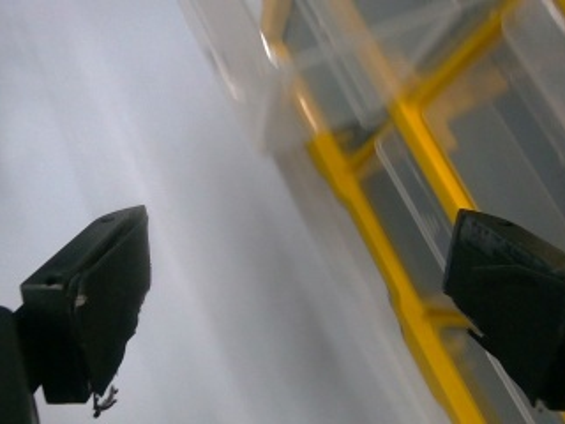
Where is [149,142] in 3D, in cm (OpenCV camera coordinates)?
(-10.6, -5.5, 29.9)

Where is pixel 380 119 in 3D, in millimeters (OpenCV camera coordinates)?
(57, -54, 226)

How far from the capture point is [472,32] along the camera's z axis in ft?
0.509

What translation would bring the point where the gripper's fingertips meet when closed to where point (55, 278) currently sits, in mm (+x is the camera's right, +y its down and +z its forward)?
(-41, 5, -50)

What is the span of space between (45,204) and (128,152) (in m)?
0.071

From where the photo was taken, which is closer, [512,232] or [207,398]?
[512,232]

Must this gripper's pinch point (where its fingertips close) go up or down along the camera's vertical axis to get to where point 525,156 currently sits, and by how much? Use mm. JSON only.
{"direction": "up", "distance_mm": 31}

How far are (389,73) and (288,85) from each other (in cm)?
5.8

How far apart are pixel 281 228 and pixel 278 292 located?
0.161 feet

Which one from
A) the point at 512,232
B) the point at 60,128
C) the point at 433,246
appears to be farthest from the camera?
the point at 60,128

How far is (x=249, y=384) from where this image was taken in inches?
10.62

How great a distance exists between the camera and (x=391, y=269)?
28.6 centimetres

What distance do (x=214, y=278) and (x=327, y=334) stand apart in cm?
9.4

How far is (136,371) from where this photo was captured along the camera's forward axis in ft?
0.844

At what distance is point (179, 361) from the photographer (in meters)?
0.264

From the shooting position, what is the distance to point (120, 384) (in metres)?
0.253

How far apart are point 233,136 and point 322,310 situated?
154 mm

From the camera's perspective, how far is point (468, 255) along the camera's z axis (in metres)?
0.090

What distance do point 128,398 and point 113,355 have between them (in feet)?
0.701

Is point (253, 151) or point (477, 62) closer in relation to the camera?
point (477, 62)

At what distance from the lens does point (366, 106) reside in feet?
0.622

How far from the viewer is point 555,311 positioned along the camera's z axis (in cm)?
6.8

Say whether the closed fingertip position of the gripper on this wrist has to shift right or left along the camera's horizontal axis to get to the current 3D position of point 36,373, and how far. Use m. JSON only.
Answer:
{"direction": "left", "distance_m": 0.046}

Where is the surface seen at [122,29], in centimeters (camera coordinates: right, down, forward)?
(-13.7, -15.7, 31.9)

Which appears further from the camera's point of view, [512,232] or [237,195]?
[237,195]

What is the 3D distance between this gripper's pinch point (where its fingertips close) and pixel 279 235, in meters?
0.188

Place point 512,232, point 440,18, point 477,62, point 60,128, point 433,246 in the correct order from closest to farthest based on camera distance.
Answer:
point 512,232 < point 440,18 < point 477,62 < point 433,246 < point 60,128
